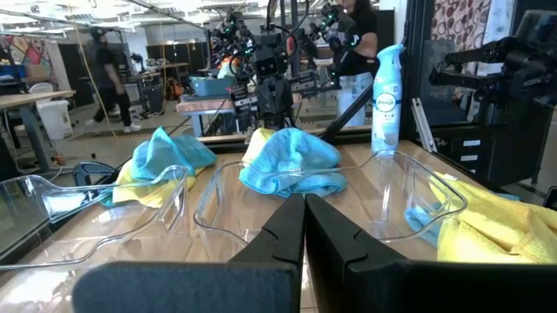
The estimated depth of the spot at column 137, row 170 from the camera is 0.539m.
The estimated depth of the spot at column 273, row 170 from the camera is 0.535m.
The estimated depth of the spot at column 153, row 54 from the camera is 4.260m.
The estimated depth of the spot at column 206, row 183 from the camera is 0.583m.
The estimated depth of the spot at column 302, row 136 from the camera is 0.590m.
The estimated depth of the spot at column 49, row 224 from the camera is 0.460m.
